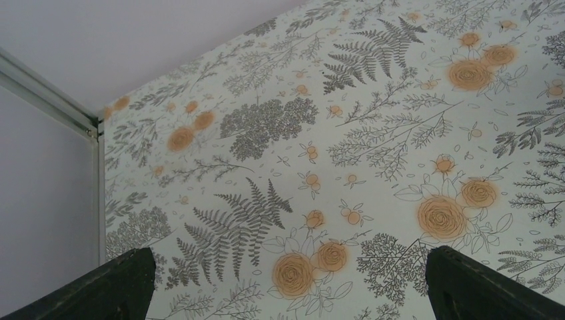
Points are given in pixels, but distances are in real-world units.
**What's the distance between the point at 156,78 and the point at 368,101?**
13.6 inches

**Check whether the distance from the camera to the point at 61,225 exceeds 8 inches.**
yep

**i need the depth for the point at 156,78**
18.8 inches

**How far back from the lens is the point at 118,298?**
3.0 inches

